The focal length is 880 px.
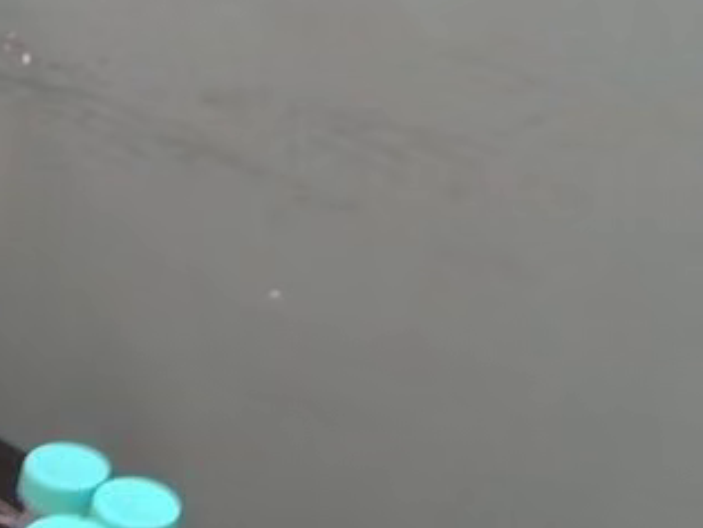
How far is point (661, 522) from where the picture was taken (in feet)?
2.17

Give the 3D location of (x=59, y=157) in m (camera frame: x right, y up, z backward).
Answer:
(-0.283, 0.103, -0.836)

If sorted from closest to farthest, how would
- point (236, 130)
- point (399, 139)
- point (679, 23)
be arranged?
1. point (679, 23)
2. point (399, 139)
3. point (236, 130)

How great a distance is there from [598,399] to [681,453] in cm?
6.6

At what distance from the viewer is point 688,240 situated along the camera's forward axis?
615 millimetres

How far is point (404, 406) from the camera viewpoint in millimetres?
734

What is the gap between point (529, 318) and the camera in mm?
674

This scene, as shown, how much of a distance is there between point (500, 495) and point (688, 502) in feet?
0.45

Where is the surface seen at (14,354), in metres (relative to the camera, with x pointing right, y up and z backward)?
(-0.360, -0.097, -0.913)

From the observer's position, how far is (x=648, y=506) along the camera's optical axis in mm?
663

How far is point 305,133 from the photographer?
0.72 meters

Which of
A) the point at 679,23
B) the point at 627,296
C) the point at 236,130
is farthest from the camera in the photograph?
the point at 236,130

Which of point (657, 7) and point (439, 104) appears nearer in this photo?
point (657, 7)

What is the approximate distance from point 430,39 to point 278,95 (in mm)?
137

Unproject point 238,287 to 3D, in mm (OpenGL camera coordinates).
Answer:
(-101, -21, -780)

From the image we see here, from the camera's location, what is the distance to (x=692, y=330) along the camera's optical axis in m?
0.62

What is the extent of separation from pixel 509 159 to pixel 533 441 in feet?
0.71

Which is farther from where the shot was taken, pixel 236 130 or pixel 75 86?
pixel 75 86

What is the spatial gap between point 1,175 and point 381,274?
421mm

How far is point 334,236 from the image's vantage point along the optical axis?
0.73 m

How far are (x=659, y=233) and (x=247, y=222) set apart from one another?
0.33m

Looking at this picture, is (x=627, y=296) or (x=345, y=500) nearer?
(x=627, y=296)

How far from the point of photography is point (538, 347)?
0.68 metres
